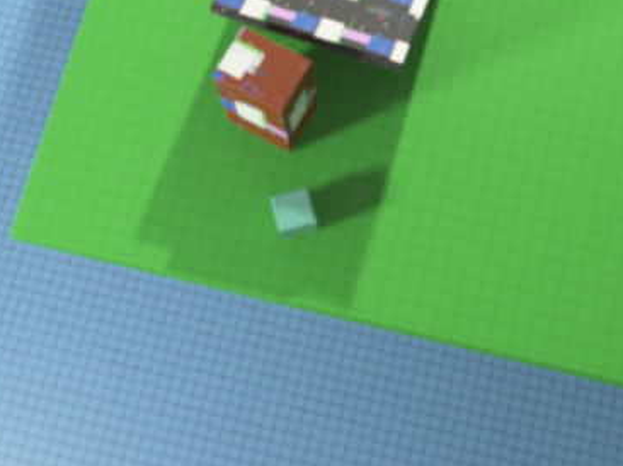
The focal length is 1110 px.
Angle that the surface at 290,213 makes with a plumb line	90 degrees
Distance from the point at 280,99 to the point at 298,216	5 inches
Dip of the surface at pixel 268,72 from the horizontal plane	0 degrees
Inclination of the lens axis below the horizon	77 degrees
